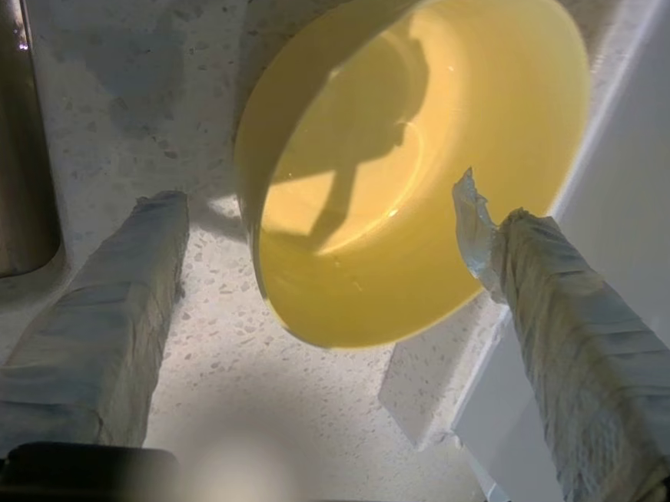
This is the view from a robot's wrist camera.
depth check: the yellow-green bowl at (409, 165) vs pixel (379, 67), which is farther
yellow-green bowl at (409, 165)
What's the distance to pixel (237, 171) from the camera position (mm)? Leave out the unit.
160
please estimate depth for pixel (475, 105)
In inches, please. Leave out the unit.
7.5
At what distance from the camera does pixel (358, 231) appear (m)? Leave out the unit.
0.212
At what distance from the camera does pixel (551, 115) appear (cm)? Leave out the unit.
17.7
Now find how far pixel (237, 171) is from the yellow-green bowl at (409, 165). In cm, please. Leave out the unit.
7.8
